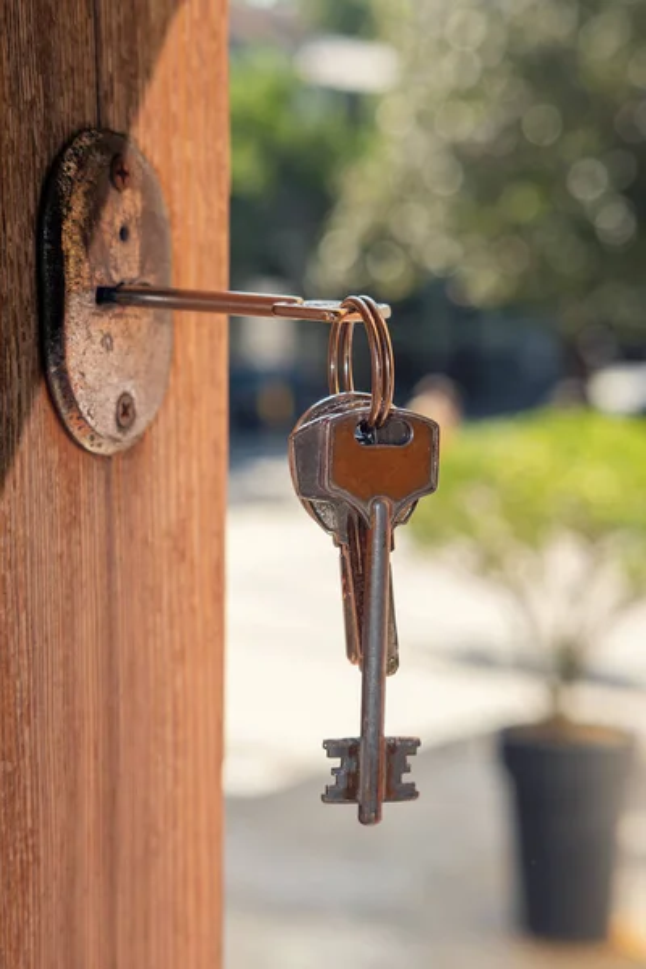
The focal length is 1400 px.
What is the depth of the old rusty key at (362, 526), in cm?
57.4
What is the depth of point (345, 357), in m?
0.575
